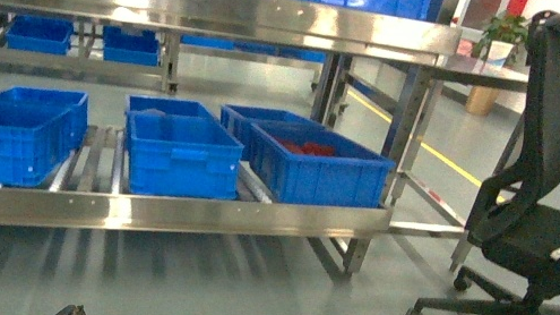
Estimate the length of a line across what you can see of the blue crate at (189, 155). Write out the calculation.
True size: about 31.4 cm
Edges: (130, 152), (238, 159)
Size in the image = sqrt((238 - 130)^2 + (159 - 152)^2) = 108 px
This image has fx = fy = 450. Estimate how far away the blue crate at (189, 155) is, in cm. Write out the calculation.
Distance = focal length * true size / size in the image = 450 * 31.4 / 108 = 130.8 cm
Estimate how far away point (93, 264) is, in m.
1.53
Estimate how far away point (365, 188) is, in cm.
142.9
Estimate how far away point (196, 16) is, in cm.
104.1
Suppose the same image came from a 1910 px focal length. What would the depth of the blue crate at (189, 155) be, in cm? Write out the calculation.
Distance = focal length * true size / size in the image = 1910 * 31.4 / 108 = 555.3 cm
